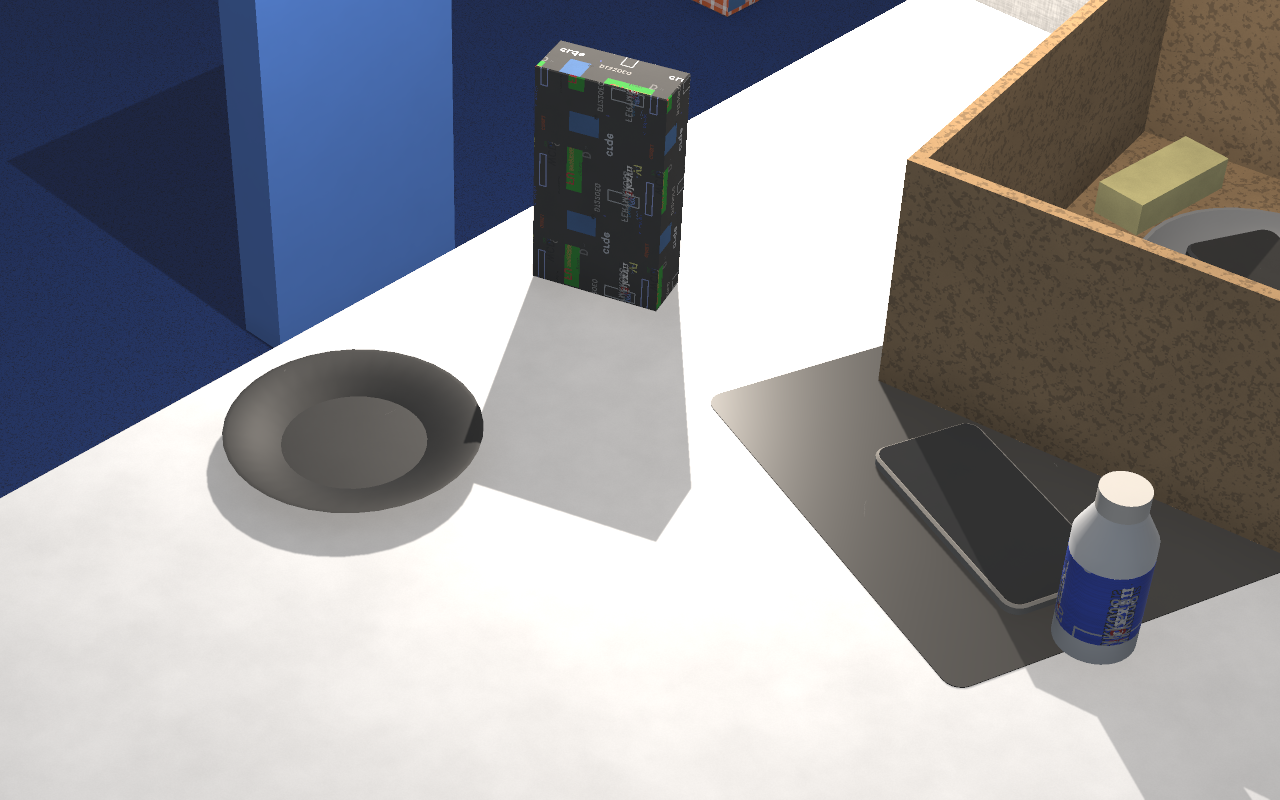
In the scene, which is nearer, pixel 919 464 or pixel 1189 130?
pixel 919 464

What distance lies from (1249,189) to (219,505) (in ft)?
2.619

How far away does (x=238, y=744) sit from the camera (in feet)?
4.027

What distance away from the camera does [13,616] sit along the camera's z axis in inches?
51.06

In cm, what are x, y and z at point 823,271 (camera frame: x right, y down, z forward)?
(12.7, -8.9, 159.4)

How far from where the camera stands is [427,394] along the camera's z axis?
1.452m

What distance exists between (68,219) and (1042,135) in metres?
1.724

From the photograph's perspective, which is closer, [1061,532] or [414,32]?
[1061,532]

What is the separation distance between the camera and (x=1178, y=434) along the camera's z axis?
4.523 ft

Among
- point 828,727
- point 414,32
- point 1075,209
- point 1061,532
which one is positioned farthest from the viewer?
point 414,32

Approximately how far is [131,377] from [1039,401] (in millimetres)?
1530

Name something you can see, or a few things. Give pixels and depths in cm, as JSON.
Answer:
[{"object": "plate", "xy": [352, 431], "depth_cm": 143.1}, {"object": "bottle", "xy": [1107, 572], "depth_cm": 125.6}]

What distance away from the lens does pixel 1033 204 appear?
53.48 inches

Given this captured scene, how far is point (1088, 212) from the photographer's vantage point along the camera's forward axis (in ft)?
5.440

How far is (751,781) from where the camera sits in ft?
4.005

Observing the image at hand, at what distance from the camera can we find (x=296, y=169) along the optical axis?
2.619 metres

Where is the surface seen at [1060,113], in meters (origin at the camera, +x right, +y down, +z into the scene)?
(0.287, -0.196, 1.569)

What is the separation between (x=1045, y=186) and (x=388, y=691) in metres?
0.623
